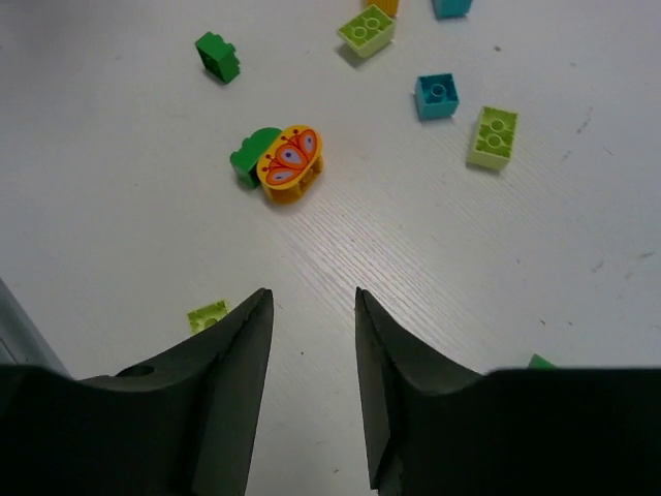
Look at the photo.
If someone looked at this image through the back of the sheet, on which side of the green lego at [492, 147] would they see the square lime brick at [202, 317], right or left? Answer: right
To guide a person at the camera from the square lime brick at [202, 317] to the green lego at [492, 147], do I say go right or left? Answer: right
